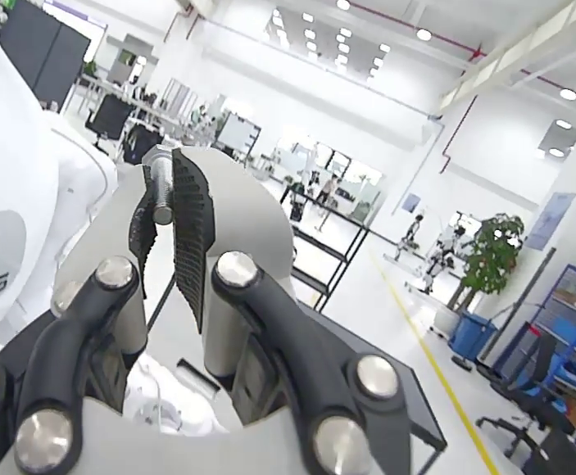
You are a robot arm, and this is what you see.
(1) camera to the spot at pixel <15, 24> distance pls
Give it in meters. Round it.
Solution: 2.47 meters
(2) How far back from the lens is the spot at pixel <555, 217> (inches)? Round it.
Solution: 195 inches
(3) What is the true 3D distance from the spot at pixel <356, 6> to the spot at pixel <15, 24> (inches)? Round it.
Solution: 230 inches
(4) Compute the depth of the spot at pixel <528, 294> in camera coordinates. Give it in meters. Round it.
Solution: 4.94 meters
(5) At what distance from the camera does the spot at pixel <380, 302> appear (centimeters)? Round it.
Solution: 525 centimeters
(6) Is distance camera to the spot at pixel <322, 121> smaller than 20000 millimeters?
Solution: Yep
